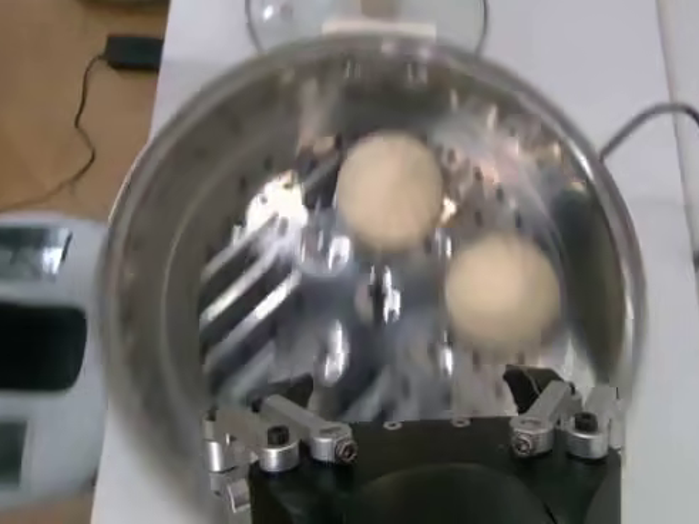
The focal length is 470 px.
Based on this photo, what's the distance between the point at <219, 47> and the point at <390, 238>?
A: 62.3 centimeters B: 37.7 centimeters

B

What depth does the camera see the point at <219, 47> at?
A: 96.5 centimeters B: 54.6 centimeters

B

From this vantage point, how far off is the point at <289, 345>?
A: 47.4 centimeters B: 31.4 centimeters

B

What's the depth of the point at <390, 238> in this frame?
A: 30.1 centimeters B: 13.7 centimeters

A

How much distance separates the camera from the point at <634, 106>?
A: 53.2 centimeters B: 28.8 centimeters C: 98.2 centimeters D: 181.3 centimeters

A

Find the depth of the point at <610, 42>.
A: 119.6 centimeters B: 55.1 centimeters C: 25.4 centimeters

B

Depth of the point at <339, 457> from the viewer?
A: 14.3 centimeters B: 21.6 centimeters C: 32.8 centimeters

A

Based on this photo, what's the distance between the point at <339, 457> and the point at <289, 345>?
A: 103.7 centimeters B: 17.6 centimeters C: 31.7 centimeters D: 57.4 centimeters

B

